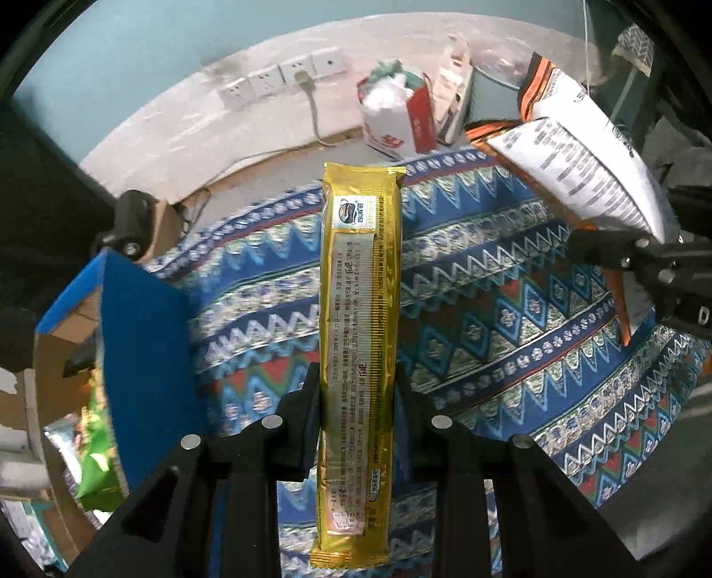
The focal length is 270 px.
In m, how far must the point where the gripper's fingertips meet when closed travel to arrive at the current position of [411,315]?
0.11

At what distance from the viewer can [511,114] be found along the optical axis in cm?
54.1

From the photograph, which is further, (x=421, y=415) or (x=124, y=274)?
(x=124, y=274)

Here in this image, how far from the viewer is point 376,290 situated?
10.8 centimetres

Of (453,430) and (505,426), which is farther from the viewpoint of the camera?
(505,426)

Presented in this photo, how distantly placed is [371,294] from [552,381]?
204mm

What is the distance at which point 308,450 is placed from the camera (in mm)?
74

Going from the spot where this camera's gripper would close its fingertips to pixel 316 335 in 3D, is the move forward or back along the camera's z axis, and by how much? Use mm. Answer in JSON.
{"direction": "forward", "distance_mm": 83}

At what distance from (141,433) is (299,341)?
0.460ft

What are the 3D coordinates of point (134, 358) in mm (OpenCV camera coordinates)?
(-151, 41, 140)

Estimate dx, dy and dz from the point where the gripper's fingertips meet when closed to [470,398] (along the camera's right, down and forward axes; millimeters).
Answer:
(95, 46, 66)

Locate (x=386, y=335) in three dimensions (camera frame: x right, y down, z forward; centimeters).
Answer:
(1.3, 1.4, 10.6)

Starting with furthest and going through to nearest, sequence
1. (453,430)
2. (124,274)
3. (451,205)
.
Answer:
(451,205) > (124,274) > (453,430)

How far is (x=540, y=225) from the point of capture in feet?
0.78

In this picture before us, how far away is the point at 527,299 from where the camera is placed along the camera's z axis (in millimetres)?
217

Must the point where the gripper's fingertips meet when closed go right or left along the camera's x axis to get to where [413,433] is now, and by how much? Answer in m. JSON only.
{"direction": "right", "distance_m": 0.018}

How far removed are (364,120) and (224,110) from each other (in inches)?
15.27

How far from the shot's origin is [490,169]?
0.816 feet

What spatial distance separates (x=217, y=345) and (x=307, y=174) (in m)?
0.68

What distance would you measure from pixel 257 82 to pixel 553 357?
0.82 metres

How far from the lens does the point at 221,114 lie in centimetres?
56.3

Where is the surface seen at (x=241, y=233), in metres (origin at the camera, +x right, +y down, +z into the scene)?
(-0.109, -0.064, 0.243)

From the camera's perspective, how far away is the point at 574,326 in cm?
20.2

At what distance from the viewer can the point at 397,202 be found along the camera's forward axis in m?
0.11

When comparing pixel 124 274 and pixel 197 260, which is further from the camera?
pixel 197 260

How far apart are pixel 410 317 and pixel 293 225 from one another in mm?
135

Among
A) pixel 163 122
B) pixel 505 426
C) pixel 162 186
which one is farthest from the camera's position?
pixel 162 186
